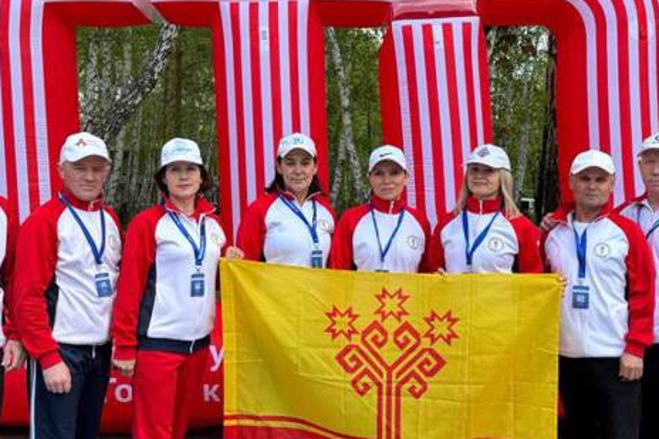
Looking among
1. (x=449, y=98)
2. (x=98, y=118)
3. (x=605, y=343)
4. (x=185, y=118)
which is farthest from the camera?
(x=185, y=118)

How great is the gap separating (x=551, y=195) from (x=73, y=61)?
382 cm

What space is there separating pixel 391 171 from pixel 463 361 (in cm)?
91

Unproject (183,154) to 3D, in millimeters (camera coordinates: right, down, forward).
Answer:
(-624, -282, 3653)

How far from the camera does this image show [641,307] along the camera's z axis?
11.5ft

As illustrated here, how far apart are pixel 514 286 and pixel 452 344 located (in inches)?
14.7

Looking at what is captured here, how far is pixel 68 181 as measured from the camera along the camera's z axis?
11.9 feet

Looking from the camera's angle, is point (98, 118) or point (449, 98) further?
point (98, 118)

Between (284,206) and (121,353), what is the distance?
101 cm

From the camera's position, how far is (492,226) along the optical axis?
3.76 m

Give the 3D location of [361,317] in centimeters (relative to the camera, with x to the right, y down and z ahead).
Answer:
(14, 43, 379)

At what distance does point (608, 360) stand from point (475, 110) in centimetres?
180

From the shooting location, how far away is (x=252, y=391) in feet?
12.8

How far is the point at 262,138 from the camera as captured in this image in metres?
4.98

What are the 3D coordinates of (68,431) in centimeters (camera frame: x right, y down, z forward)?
(-109, 88, 364)

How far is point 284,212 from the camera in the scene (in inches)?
159

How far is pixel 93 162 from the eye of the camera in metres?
3.63

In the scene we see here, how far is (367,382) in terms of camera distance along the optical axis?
3.77m

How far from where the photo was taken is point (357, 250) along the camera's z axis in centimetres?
397

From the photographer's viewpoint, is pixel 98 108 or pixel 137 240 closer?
pixel 137 240

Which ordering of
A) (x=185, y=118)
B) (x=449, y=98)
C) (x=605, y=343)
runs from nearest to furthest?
(x=605, y=343) < (x=449, y=98) < (x=185, y=118)

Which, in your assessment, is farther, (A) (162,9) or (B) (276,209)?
(A) (162,9)

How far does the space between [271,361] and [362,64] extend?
60.9 ft
